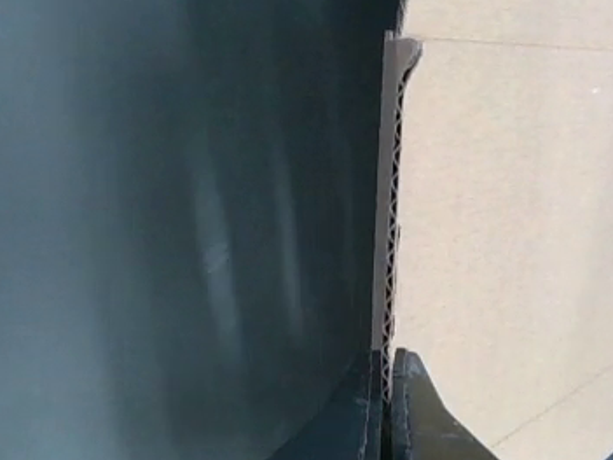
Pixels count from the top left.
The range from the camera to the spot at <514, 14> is 27 cm.
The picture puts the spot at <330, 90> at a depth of 30 cm.
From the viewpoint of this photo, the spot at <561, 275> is 32 cm away.
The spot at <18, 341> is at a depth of 24 cm.
